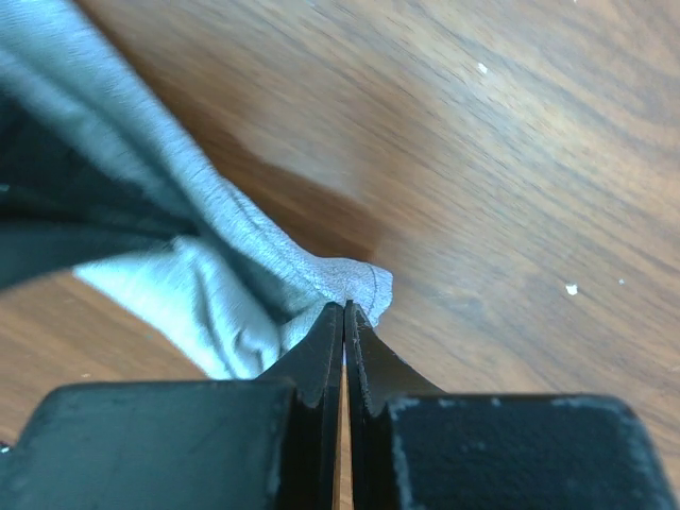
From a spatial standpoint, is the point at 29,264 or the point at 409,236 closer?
the point at 29,264

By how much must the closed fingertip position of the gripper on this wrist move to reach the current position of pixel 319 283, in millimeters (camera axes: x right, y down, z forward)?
(-10, -9, 17)

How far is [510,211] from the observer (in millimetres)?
180

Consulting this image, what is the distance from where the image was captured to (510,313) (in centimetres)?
19.7

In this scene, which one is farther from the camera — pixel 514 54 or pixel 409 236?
pixel 409 236

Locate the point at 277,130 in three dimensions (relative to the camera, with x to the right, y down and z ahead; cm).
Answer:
(-3.0, -5.6, 17.8)

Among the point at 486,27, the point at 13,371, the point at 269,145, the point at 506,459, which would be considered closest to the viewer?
the point at 506,459

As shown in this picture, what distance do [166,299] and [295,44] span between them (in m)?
0.12

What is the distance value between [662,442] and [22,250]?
286mm

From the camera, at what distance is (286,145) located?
18.0 cm

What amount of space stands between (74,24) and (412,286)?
0.18m

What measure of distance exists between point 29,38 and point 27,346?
16.5 cm

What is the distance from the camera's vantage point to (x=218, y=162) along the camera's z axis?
18.6 cm

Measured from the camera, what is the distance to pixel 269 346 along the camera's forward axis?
0.17m

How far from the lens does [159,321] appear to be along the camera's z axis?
184mm

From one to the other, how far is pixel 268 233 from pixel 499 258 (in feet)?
0.34

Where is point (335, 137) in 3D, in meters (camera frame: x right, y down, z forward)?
(-0.006, -0.052, 0.176)

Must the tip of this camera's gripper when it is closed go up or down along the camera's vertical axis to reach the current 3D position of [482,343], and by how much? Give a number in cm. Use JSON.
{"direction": "down", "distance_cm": 2.2}

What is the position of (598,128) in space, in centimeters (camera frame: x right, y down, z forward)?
(9.9, -5.3, 16.4)

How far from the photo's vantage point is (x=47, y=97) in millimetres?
170

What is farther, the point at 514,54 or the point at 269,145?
the point at 269,145

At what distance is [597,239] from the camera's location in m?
0.18

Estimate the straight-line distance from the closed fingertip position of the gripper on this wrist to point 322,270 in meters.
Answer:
0.02

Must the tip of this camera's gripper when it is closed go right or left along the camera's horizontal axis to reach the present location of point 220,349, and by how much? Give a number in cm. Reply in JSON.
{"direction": "left", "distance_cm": 5.3}

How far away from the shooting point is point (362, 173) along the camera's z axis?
181 mm

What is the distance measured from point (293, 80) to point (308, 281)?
0.269ft

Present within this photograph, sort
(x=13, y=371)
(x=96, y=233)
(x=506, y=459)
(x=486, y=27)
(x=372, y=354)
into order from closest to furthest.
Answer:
1. (x=506, y=459)
2. (x=372, y=354)
3. (x=96, y=233)
4. (x=486, y=27)
5. (x=13, y=371)
